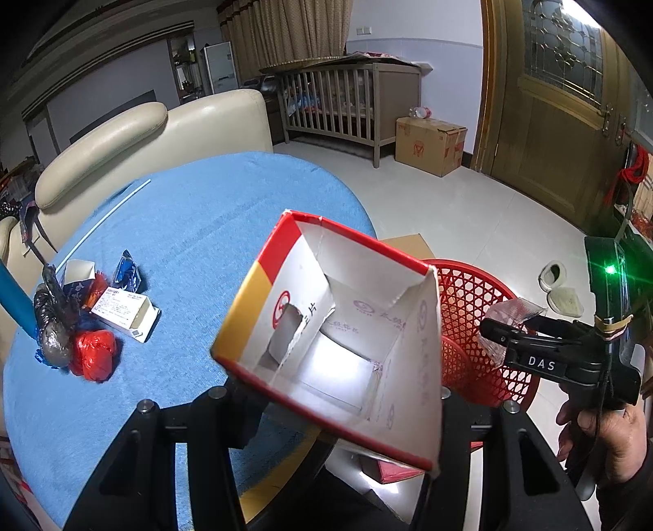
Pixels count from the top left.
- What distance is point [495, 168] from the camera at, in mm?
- 1618 millimeters
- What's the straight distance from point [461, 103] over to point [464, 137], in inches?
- 12.2 inches
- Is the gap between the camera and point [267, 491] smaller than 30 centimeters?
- Yes
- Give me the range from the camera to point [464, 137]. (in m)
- 1.626 meters
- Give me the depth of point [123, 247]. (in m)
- 0.350 meters
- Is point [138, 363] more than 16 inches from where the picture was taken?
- No
